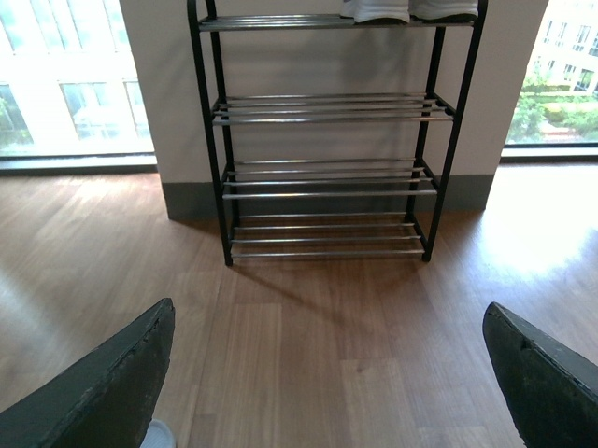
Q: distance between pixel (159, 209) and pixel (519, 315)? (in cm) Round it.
99 cm
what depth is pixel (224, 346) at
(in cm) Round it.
71 cm
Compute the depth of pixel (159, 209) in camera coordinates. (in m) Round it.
1.14 m
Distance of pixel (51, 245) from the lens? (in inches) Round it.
38 in
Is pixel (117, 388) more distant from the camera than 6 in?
nope
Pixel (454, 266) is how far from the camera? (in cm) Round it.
90 cm
